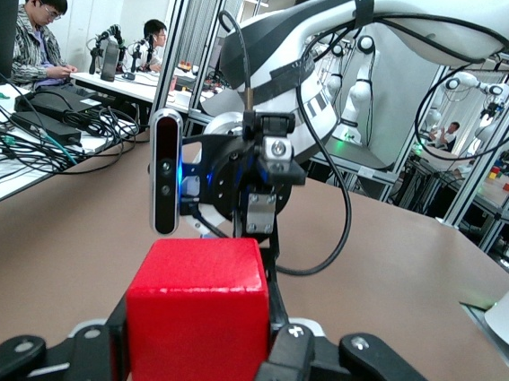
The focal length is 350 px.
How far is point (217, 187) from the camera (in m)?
0.326
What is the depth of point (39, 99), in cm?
106.3
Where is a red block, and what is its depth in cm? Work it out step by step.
Location: (198, 300)
Edges: (127, 309), (268, 309)
Size in the image = 268 - 127 = 141 px
Real size ≈ 4.9 cm
Distance from the camera = focal length · real size / size in the image = 350 · 4.9 / 141 = 12.2 cm
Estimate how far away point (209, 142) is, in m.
0.336
